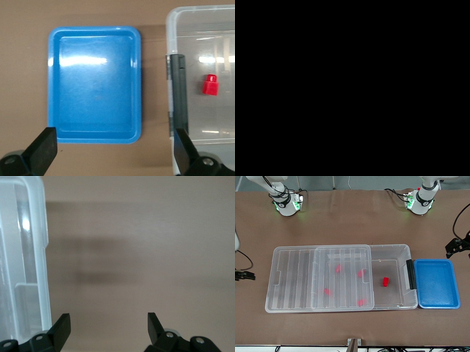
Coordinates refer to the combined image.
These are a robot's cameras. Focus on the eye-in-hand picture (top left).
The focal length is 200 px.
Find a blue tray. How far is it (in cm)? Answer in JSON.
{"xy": [96, 85], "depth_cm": 59.4}
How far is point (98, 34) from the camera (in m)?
0.588
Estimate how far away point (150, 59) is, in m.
0.594
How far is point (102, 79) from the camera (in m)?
0.594
